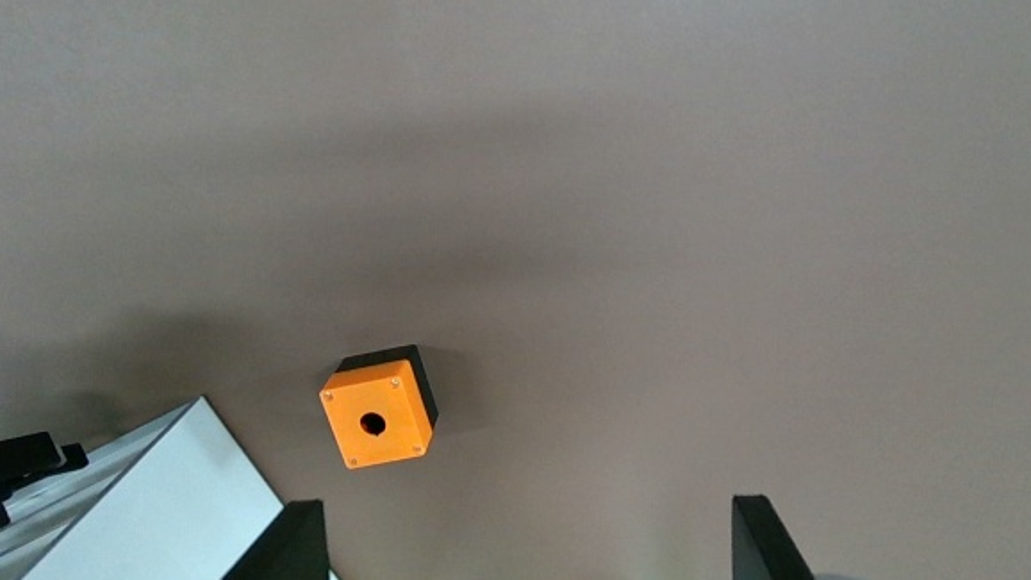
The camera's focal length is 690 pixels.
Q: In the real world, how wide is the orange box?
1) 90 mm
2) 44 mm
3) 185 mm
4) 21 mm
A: 1) 90 mm
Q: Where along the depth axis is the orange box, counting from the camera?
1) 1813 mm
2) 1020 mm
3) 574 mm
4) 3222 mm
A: 3) 574 mm
